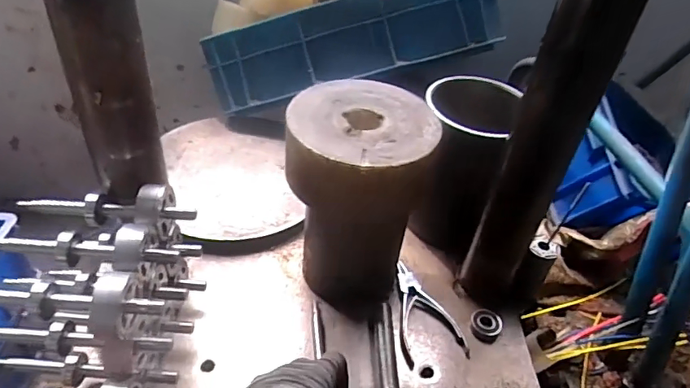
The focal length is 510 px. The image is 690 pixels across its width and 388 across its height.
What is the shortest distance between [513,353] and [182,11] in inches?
33.67

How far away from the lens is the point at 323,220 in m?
0.538

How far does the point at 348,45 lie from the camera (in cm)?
73.5

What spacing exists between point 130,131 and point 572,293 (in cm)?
64.1

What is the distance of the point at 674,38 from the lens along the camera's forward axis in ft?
3.411

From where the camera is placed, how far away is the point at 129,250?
1.406 ft

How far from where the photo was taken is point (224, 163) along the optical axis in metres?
0.724

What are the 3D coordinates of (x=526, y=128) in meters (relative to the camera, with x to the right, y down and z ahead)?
(0.170, -0.061, 0.474)

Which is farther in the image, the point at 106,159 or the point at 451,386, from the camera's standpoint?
the point at 451,386

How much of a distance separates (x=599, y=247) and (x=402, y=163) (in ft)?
1.440

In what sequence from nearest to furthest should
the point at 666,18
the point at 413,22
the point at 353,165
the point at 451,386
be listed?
the point at 353,165 → the point at 451,386 → the point at 413,22 → the point at 666,18

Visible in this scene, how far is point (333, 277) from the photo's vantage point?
1.890 ft

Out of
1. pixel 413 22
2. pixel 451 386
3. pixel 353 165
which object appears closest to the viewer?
pixel 353 165

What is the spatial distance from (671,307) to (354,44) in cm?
51.4

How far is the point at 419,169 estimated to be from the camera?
18.26 inches

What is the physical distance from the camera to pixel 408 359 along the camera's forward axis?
0.542 m

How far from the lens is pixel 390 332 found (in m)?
0.554

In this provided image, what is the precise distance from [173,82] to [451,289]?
0.753 meters

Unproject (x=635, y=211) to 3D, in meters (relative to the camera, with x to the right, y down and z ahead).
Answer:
(0.427, 0.025, 0.744)

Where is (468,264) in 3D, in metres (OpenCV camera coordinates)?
(0.148, 0.085, 0.613)

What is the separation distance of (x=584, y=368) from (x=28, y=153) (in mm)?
1202

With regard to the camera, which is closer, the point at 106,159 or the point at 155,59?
the point at 106,159

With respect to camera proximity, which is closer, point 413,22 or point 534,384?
point 534,384
